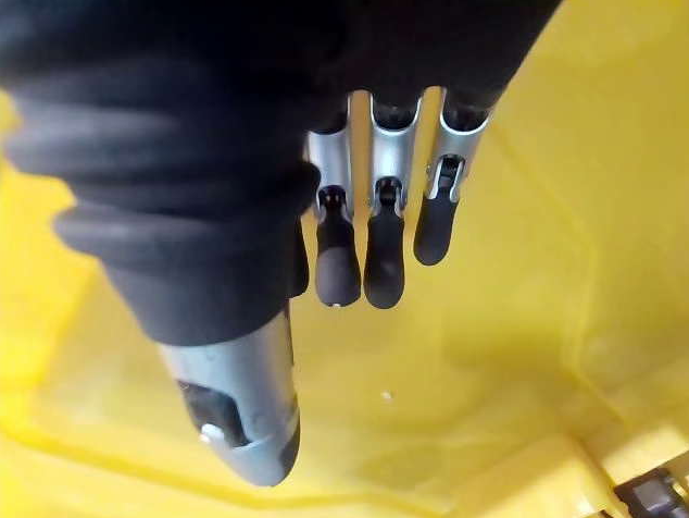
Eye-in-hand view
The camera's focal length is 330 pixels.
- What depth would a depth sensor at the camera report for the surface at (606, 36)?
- 4.3 in
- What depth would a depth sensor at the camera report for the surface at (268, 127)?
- 1.8 in
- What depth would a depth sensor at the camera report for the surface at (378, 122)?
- 4.0 in
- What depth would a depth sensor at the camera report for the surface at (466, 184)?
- 4.9 in
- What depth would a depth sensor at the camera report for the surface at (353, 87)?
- 2.4 in
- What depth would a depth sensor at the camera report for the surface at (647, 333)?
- 6.1 in
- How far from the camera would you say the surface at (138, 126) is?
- 1.5 in
